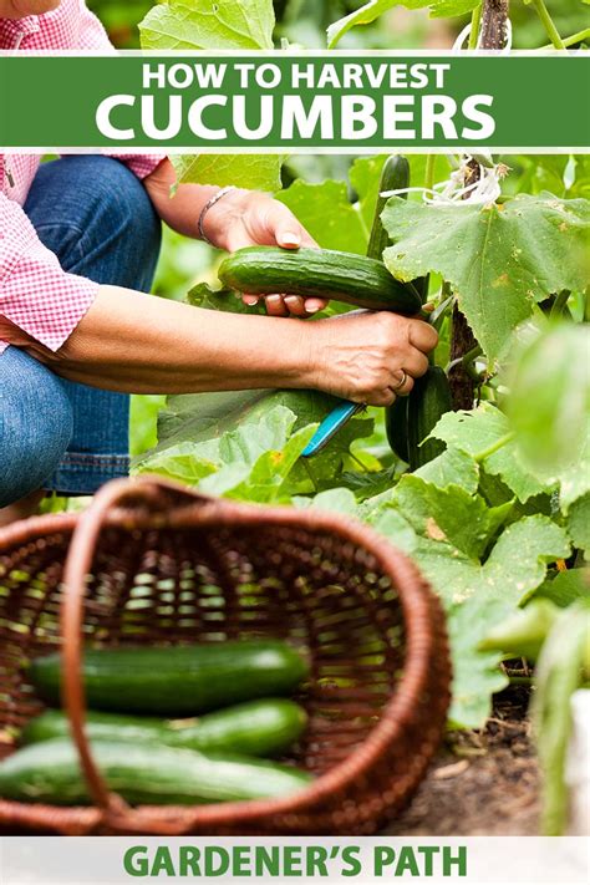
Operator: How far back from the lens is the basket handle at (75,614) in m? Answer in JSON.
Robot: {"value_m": 1.20}
